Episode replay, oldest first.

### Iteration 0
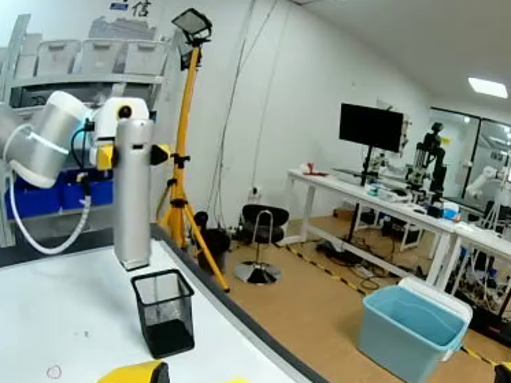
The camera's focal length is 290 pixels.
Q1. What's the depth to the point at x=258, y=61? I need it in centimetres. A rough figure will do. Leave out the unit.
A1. 276

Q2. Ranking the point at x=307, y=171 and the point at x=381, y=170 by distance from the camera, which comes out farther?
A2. point at x=381, y=170

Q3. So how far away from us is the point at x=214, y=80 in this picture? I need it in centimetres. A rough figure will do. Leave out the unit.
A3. 256


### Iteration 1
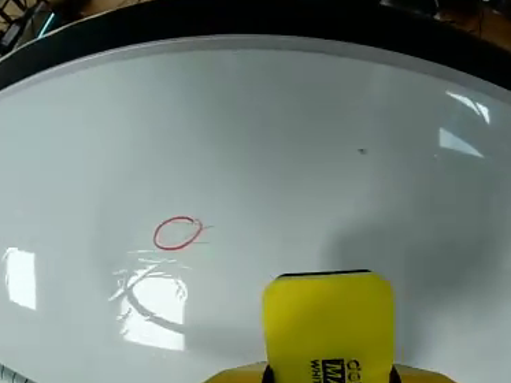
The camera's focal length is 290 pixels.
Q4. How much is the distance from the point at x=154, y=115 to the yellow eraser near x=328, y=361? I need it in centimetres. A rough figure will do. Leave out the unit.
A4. 20

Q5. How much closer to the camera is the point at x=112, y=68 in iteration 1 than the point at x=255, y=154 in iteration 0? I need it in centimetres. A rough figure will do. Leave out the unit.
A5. 279

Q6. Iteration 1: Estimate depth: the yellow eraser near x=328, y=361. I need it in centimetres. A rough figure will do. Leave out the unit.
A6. 8


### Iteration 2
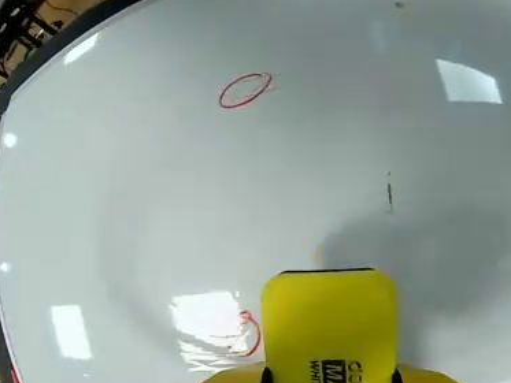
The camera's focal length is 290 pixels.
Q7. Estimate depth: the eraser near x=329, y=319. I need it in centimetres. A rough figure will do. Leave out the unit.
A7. 8

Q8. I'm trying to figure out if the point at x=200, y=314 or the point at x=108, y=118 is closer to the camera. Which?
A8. point at x=200, y=314

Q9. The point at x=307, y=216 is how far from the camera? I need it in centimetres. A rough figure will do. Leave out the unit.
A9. 16

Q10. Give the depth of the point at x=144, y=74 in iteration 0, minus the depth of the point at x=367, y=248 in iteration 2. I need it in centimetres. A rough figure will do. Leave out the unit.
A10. 158

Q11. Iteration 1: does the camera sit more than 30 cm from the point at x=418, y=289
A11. no

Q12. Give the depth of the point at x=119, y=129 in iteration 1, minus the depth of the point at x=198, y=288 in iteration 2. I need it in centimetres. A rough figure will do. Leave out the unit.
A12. 4

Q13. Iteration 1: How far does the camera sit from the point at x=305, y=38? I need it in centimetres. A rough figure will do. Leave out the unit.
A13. 21

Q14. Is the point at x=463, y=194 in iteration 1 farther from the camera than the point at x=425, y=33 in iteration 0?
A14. no

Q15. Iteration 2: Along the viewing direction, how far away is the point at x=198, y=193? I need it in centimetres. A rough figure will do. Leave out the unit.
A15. 18

